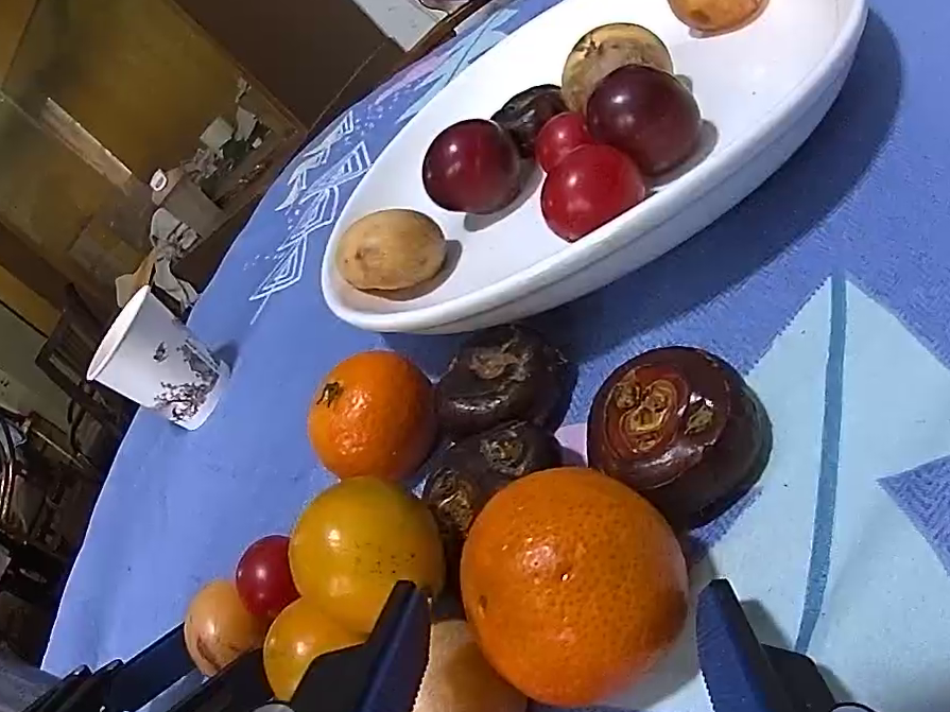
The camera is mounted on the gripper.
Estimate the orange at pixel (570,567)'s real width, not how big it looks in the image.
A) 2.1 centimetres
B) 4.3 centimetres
B)
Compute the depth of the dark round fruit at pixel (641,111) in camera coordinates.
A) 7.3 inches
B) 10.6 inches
A)
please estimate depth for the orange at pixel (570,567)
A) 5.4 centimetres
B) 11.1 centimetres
B)
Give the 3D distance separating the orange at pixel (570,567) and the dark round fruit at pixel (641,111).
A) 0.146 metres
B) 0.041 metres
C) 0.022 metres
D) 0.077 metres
A)
